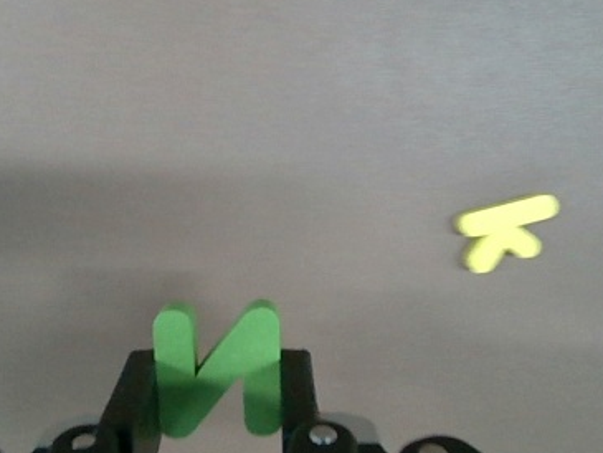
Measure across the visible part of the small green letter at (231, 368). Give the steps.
Real size ≈ 2.8 cm
Endpoints: (156, 371), (278, 367)
Size in the image = sqrt((278 - 156)^2 + (371 - 367)^2) = 122 px
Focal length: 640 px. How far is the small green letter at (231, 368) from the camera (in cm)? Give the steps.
Depth = focal length * real size / size in the image = 640 * 2.8 / 122 = 14.7 cm
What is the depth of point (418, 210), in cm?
23.5
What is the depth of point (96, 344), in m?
0.239
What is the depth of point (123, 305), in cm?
23.8
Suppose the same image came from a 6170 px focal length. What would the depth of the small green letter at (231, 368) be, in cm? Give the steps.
Depth = focal length * real size / size in the image = 6170 * 2.8 / 122 = 141.6 cm
